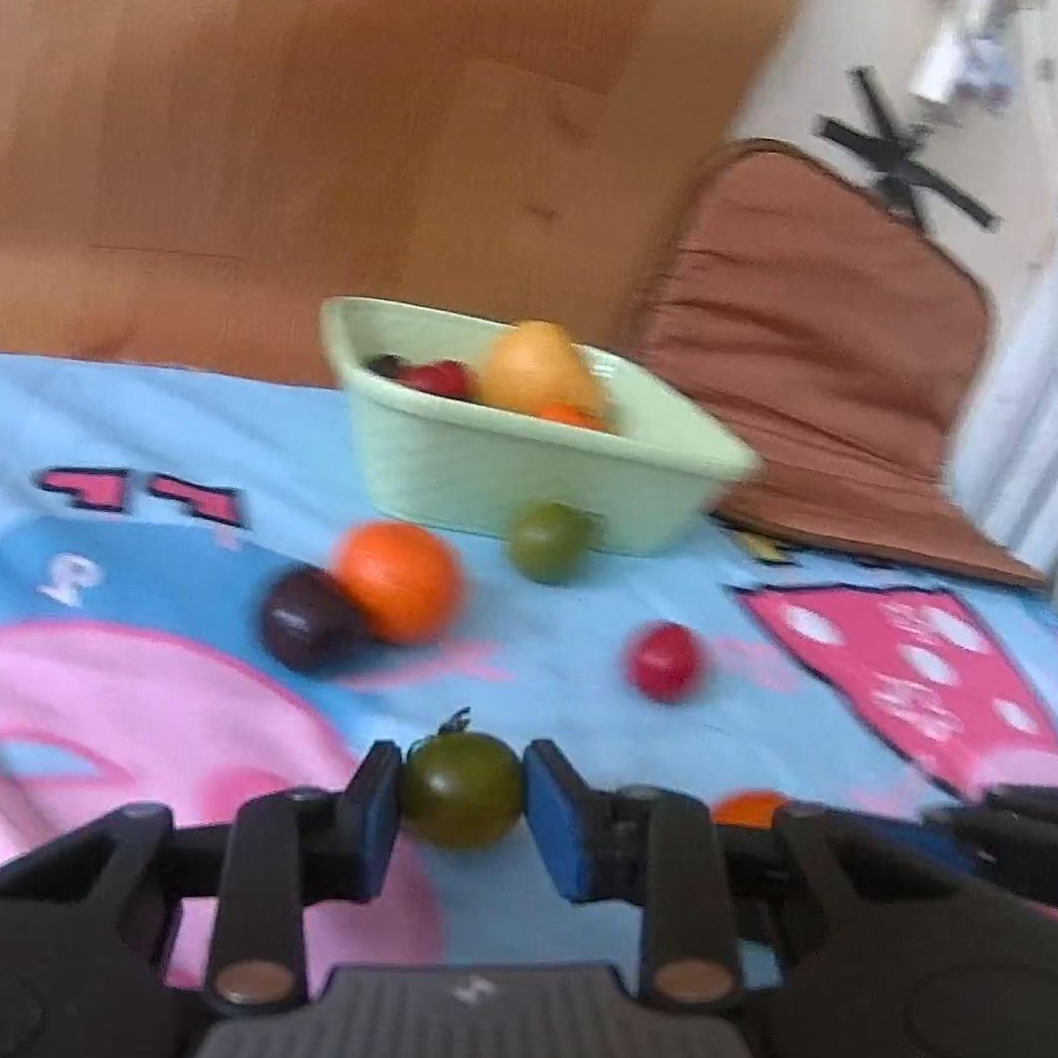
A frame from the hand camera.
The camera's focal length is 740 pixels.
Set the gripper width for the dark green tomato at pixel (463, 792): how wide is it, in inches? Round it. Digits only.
1
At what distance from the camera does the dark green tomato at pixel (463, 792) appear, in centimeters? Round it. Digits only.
14
